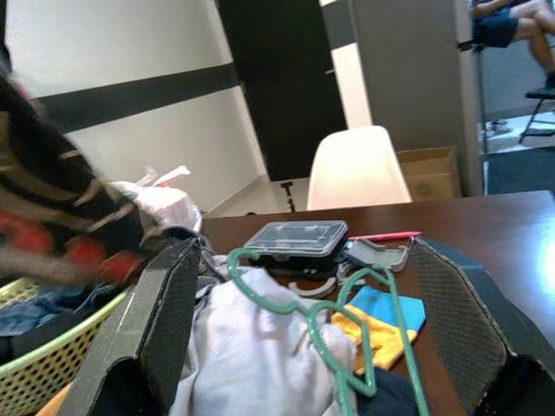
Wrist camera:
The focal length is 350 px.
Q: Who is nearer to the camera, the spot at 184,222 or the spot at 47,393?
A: spot at 47,393
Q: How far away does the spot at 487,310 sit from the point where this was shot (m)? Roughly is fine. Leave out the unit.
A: 0.07
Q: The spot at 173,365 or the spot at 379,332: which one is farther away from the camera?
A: spot at 379,332
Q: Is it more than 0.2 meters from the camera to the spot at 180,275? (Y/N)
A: N.
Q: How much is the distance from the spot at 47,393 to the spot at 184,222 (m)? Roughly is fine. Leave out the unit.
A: 0.43
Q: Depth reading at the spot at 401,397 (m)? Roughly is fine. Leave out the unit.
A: 0.25
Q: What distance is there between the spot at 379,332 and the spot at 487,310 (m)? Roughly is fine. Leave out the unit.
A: 0.27
